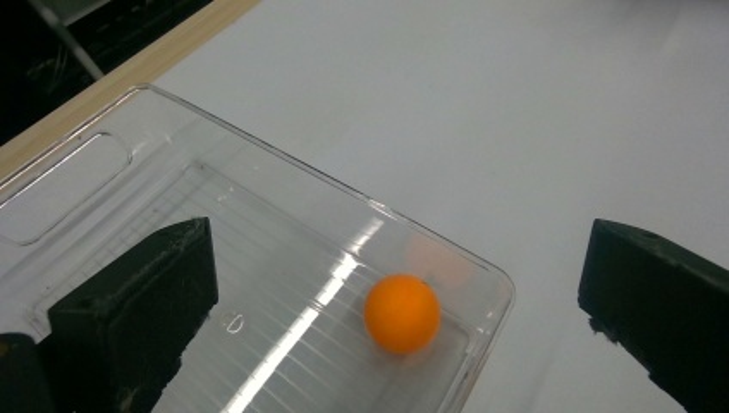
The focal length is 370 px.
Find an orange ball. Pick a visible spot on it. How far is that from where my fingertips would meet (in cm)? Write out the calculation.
Where the fingertips would meet: at (396, 231), depth ≈ 11.4 cm
Orange ball: at (401, 303), depth ≈ 18.4 cm
Forward = object depth - fingertip depth = 18.4 - 11.4 = 7.0 cm
Right of the fingertips ≈ 0.9 cm
Down from the fingertips ≈ 4.0 cm
Straight-line distance = √(forward² + right² + down²) = √(7.0² + 0.9² + 4.0²) = 8.1 cm
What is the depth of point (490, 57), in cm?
35.0
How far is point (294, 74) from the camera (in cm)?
36.7
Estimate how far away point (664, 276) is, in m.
0.069
